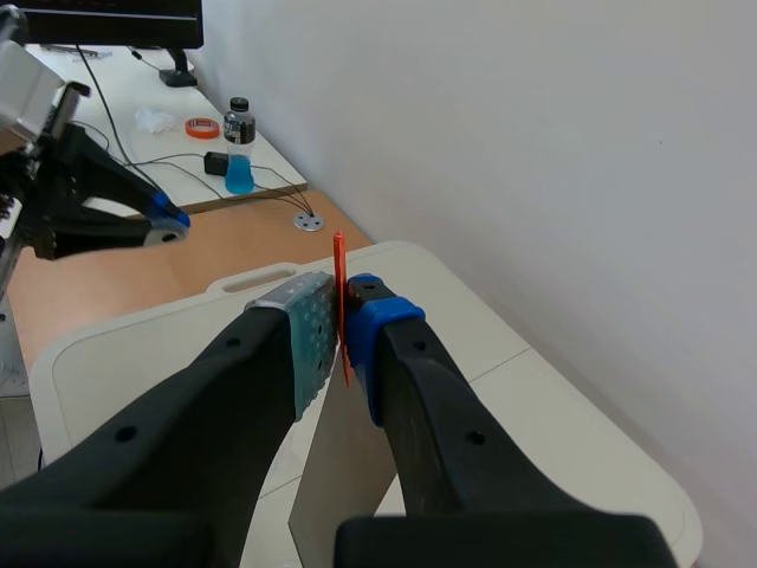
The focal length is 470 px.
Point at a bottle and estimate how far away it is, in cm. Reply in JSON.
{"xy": [238, 121], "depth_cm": 100.6}
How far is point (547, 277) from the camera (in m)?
0.744
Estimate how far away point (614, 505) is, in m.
0.480
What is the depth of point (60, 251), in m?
0.277
